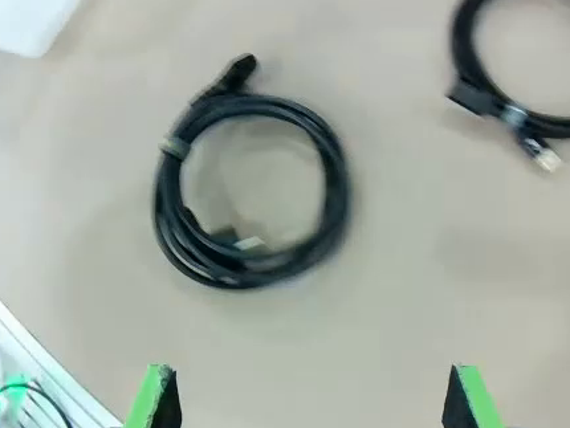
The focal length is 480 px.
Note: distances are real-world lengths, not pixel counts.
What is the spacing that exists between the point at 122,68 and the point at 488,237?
1.174 feet

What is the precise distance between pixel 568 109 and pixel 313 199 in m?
0.202

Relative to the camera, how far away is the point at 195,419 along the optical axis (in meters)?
0.362

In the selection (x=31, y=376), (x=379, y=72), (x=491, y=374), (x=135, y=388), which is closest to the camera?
(x=491, y=374)

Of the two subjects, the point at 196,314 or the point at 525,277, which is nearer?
the point at 525,277

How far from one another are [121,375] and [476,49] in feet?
1.304

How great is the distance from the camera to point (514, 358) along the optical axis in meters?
0.290

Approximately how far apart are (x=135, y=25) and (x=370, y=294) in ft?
1.108

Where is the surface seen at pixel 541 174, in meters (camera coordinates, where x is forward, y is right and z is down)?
(0.301, 0.178, -0.031)

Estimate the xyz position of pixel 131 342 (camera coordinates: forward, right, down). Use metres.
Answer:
(0.391, -0.134, 0.109)

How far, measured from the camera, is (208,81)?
397mm

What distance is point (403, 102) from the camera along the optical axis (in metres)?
0.340

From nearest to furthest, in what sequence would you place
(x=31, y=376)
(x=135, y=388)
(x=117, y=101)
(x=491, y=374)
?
(x=491, y=374)
(x=135, y=388)
(x=117, y=101)
(x=31, y=376)

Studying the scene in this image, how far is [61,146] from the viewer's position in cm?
44.8

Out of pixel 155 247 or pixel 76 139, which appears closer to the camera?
pixel 155 247

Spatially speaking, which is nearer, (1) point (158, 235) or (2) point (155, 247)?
(1) point (158, 235)

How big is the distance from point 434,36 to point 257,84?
14.5 cm

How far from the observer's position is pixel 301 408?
1.098 ft

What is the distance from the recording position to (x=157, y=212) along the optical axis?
350mm

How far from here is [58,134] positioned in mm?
451

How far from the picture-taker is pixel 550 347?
0.283 m

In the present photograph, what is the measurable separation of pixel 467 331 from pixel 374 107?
174mm

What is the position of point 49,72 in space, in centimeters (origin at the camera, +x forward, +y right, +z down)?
(47.0, -25.9, -16.1)
